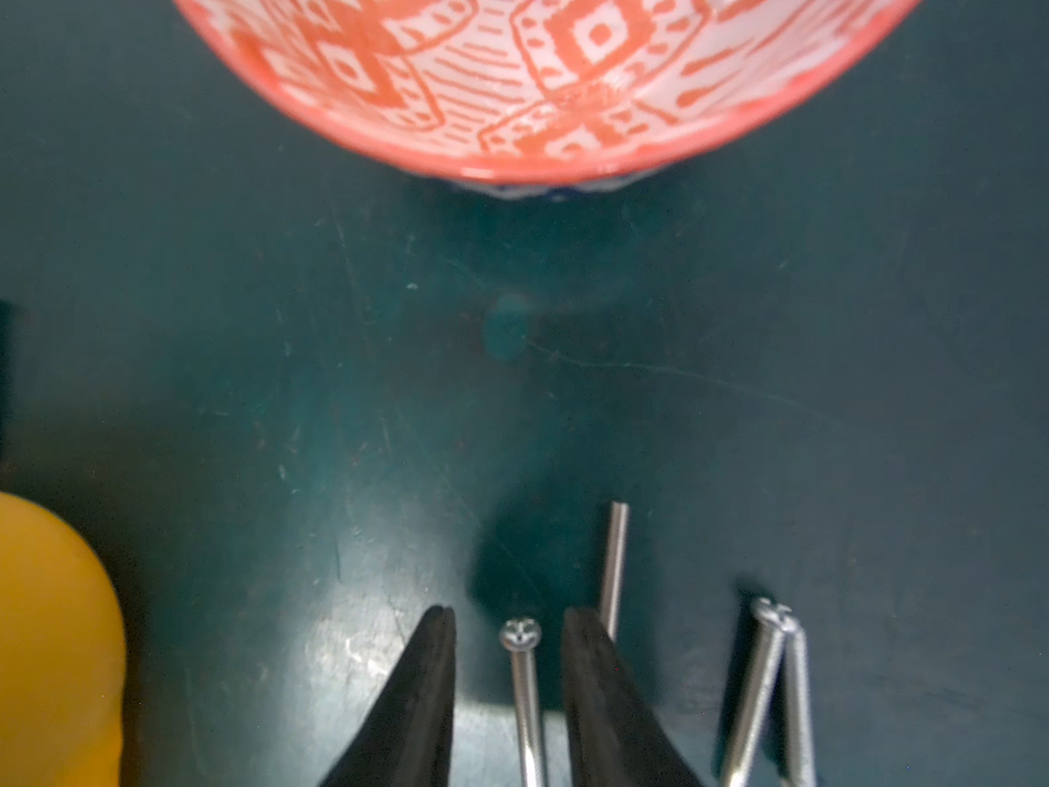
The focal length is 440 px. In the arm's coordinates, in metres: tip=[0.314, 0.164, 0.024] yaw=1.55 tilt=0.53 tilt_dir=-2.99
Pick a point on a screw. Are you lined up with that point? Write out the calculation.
Screw: pixel (528, 694)
Where the gripper would land: (503, 612)
Gap right in the image ≈ 0.006 m
Gap up in the image ≈ -0.017 m
Image right, in the arm's axes = (cos(yaw), sin(yaw)) = (cos(1.55), sin(1.55)) = (0.021, 1.000)
Image up, in the arm's axes = (-sin(yaw), cos(yaw)) = (-1.000, 0.021)
Move = gap right × image right + gap up × image up = 0.006 × (0.021, 1.000) + (-0.017) × (-1.000, 0.021) = (0.017, 0.006) m
Goal = tip + move = (0.314, 0.164) + (0.017, 0.006) = (0.331, 0.170) m
Length of the move = √(0.017² + 0.006²) = 0.018 m
Lined up (within 0.02 m)? 0.018 < 0.02, so yes
